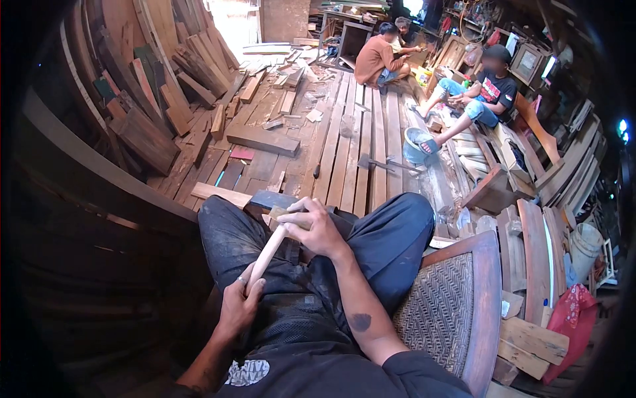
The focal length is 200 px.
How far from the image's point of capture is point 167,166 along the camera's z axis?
1.25 m

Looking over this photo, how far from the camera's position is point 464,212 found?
4.406 feet

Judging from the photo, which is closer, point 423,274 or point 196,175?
point 423,274

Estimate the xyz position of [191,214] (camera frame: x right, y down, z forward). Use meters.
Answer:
(-0.424, 0.054, 0.557)

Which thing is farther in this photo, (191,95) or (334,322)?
(191,95)

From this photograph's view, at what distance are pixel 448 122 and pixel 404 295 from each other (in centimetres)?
227.8

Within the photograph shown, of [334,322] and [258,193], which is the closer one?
[334,322]

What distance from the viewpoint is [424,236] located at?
0.43 meters

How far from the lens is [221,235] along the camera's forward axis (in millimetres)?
522

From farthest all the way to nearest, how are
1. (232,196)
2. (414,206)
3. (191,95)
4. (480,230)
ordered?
(191,95) → (232,196) → (480,230) → (414,206)

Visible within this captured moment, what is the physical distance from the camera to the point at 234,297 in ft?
1.04

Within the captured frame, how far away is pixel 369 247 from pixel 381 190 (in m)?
0.89

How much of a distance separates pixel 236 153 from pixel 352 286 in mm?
1366

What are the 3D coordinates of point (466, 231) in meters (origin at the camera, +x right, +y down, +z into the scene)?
(0.948, 0.222, 1.090)

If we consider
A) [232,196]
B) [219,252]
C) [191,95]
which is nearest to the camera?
[219,252]

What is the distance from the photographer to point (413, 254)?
1.342ft

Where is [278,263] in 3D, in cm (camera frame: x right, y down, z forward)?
(-11.4, 17.2, 50.2)

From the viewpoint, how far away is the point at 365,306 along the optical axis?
0.36 m

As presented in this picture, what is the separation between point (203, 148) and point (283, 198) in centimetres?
122.8

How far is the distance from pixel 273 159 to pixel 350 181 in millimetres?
594

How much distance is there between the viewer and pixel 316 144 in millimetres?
1373

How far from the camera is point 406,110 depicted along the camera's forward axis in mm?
2073

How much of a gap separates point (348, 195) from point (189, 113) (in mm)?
1649
